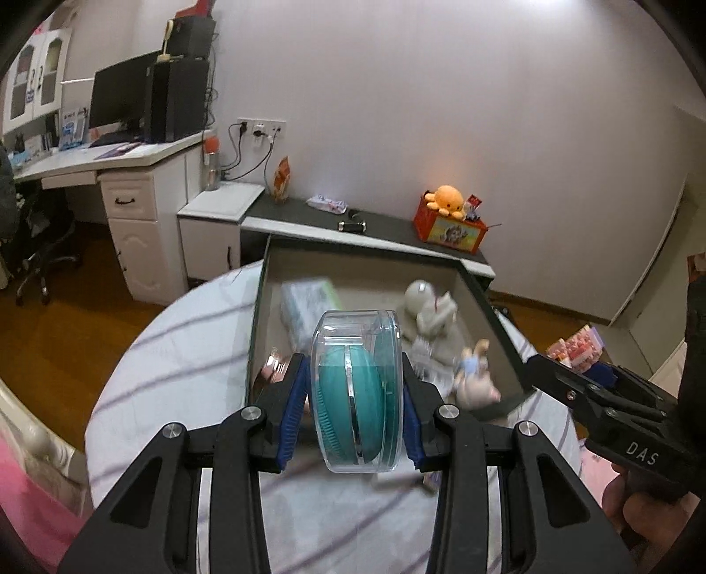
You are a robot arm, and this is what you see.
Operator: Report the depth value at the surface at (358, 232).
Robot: 1149 mm
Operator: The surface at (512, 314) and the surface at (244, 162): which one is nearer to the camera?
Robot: The surface at (244, 162)
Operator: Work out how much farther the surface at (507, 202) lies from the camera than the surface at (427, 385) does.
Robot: 1226 mm
